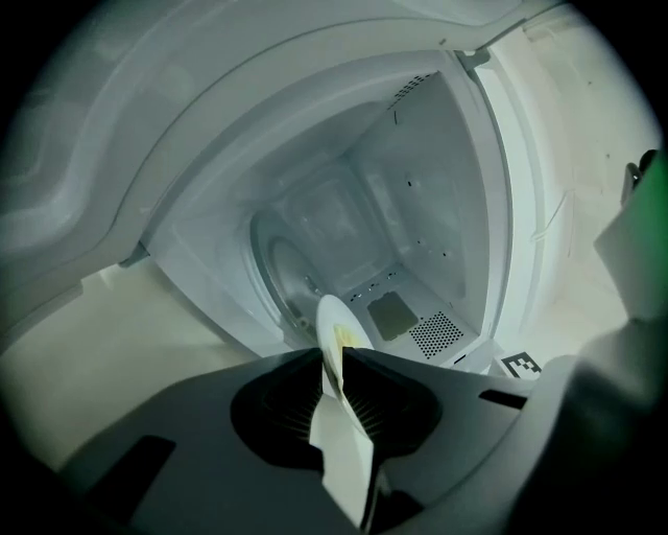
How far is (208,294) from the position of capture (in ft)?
0.299

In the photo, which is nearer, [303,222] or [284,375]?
[284,375]

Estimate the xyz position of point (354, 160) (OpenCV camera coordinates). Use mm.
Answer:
(40, -208, 259)

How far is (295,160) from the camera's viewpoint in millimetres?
204

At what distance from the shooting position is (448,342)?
19.2 centimetres

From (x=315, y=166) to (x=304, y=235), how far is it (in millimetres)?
142

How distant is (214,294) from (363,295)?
12.93 inches

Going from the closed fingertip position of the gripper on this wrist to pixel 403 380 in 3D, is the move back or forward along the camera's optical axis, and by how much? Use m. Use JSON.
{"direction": "back", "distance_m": 0.053}

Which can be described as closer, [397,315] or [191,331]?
[191,331]

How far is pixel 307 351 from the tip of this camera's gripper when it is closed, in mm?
28

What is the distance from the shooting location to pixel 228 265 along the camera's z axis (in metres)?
0.103

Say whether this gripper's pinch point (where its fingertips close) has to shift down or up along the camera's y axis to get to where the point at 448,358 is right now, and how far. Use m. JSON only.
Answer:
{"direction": "down", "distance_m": 0.070}

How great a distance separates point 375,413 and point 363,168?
332 mm

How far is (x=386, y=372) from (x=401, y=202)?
256mm

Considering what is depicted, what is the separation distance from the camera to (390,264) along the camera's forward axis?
0.393 metres

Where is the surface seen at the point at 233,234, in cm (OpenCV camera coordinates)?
(-8.2, -3.0, 11.7)

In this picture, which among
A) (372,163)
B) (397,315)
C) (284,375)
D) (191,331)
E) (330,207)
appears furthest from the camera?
(330,207)

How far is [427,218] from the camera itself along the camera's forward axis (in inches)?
7.75

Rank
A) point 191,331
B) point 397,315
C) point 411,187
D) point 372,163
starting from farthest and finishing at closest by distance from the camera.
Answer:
point 397,315
point 372,163
point 411,187
point 191,331

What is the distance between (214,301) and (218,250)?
3.7 cm

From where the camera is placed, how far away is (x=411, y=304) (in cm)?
28.3

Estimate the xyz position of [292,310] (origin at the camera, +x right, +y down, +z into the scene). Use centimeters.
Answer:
(-3.5, 3.5, 13.4)

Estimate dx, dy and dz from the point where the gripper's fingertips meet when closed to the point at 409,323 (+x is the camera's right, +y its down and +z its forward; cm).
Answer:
(12.8, 3.9, 14.6)

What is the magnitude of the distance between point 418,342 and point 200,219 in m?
0.304

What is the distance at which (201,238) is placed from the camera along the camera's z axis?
8.9 cm

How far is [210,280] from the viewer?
0.090m

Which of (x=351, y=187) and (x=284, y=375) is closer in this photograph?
(x=284, y=375)
